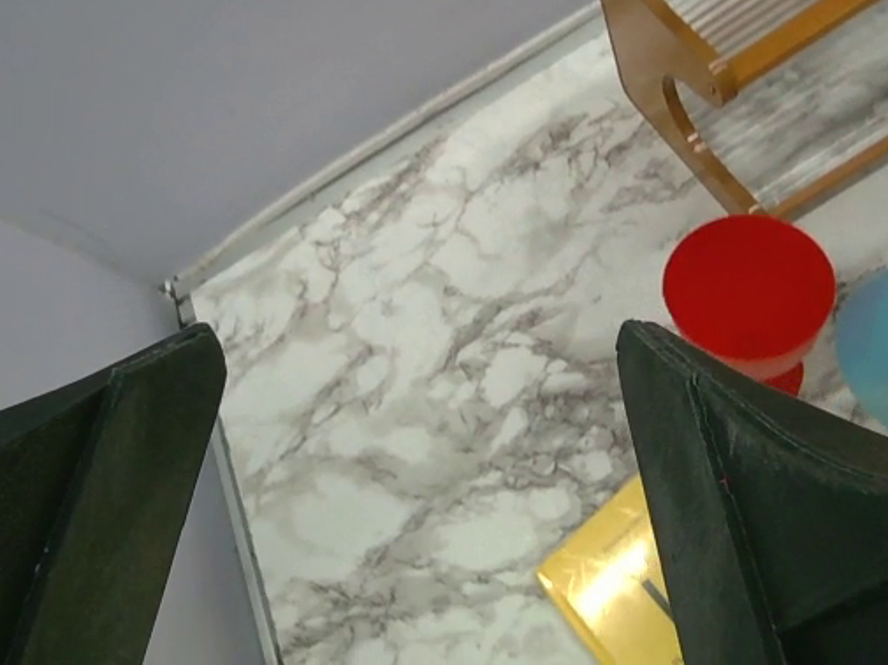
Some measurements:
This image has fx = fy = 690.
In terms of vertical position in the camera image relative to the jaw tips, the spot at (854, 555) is further down.
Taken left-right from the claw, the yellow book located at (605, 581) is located 11.1 centimetres right.
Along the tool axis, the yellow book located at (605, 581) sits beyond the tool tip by 4.4 centimetres.
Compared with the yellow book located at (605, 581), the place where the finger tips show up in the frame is higher.
